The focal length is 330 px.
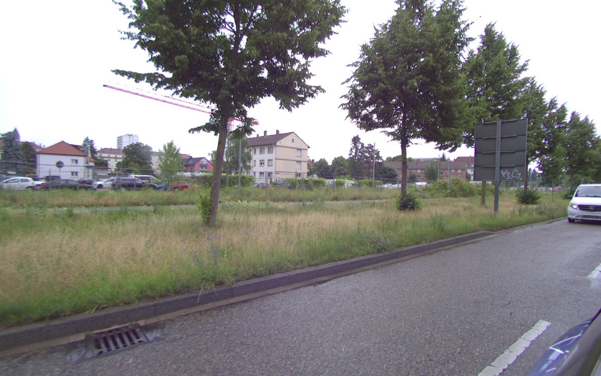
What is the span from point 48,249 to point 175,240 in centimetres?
214

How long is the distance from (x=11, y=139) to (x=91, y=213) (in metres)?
77.5

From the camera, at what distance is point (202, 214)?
8.84 metres

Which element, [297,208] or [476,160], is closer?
[297,208]

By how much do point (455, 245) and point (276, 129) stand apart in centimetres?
7024

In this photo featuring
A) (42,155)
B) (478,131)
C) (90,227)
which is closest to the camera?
(90,227)

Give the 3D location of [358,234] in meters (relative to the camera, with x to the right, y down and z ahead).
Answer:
(1.26, 0.96, 7.07)

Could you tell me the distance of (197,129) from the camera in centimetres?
1077

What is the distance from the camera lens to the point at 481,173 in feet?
57.8

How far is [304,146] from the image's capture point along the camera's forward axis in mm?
77958

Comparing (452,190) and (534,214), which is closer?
(534,214)

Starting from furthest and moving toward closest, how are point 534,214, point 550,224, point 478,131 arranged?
1. point 478,131
2. point 534,214
3. point 550,224

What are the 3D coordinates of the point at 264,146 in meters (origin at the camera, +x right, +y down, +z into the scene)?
(-8.23, -9.24, 74.90)

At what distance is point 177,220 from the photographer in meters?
9.68

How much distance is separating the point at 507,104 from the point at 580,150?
1093 inches

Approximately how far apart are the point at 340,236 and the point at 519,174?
13.4 meters

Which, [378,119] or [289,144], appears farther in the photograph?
[289,144]

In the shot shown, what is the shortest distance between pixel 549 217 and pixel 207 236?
16.9m

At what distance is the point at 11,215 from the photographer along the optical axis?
8.01m

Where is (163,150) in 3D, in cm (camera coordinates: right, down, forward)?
(-1481, -387, 3500)

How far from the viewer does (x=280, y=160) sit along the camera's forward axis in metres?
72.9

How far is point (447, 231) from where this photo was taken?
29.6 feet

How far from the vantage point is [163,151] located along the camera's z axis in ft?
118
